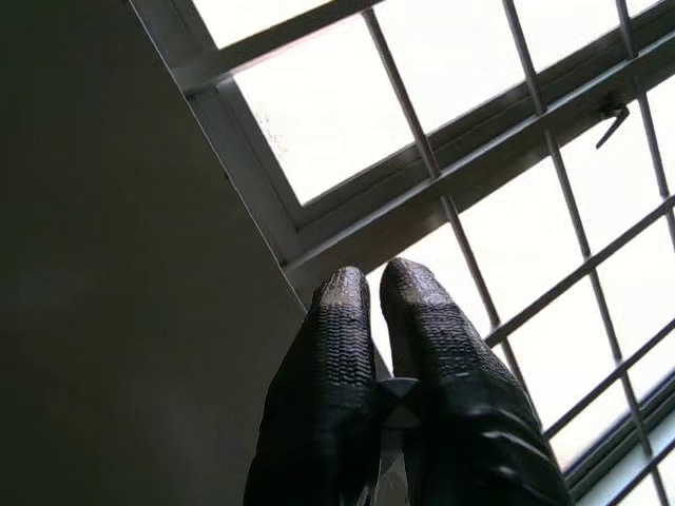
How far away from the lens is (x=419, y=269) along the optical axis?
9.2cm

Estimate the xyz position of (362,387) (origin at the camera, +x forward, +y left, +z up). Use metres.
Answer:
(0.063, -0.004, -0.020)

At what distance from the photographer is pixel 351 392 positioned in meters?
0.061

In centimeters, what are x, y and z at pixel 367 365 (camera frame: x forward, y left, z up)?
(6.6, -0.5, -1.8)

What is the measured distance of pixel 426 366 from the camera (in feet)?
0.212

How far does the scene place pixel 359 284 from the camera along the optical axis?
0.090 m

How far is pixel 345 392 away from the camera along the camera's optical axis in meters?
0.061

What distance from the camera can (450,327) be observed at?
6.9 cm

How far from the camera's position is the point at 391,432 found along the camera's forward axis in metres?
0.065

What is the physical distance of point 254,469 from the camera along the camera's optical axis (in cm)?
5.9

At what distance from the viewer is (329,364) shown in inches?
2.51
